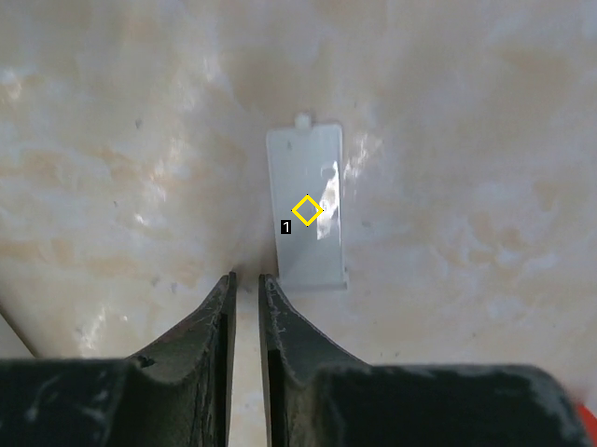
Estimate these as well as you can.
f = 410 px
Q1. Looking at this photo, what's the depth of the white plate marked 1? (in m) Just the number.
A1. 0.139

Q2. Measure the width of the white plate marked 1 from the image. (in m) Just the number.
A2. 0.023

